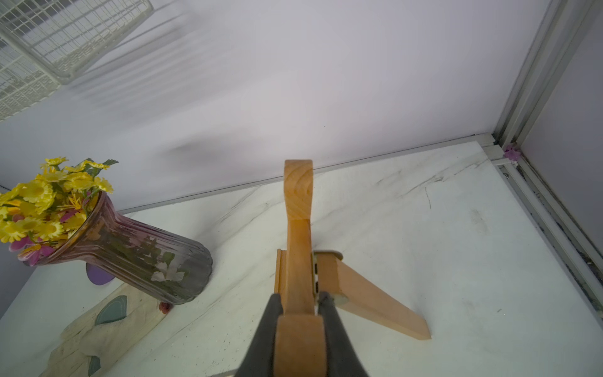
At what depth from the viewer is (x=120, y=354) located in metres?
0.359

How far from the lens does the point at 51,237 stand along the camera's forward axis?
0.220 metres

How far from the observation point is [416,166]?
0.376m

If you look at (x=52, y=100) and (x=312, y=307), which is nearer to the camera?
(x=312, y=307)

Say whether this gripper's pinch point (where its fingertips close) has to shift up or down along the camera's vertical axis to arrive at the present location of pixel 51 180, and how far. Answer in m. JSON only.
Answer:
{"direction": "up", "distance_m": 0.054}

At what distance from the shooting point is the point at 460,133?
387 millimetres

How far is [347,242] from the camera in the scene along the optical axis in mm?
342

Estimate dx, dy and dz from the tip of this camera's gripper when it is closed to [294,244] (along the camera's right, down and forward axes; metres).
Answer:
(-0.002, -0.027, -0.007)

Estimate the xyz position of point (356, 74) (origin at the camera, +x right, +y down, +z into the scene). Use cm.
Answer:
(8.8, -15.4, 31.7)

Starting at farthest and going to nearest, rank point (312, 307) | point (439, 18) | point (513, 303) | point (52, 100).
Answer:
point (52, 100)
point (439, 18)
point (513, 303)
point (312, 307)

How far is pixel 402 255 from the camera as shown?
305mm

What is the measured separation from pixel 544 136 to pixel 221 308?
568 millimetres

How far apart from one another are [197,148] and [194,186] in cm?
12.6

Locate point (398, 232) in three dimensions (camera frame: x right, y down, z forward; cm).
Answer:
(15.5, 6.9, 32.4)

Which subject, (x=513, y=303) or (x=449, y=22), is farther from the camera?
(x=449, y=22)

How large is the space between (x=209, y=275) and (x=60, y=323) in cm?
37.5

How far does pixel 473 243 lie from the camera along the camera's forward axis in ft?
0.931

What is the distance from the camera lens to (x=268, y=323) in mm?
66

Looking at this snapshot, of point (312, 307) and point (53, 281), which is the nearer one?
point (312, 307)

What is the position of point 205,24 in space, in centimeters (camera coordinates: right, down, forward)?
(-12.0, -19.4, 27.5)

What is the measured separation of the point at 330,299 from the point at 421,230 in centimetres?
29.7

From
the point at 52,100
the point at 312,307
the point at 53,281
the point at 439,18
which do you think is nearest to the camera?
the point at 312,307

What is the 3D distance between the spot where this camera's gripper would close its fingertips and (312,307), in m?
0.028

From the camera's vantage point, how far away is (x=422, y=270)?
28.7 cm

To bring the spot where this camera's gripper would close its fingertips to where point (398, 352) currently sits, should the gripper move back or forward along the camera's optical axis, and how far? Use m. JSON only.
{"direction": "forward", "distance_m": 0.155}

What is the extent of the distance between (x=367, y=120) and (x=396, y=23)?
0.450 ft

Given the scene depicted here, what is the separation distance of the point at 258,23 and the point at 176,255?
33.4 cm
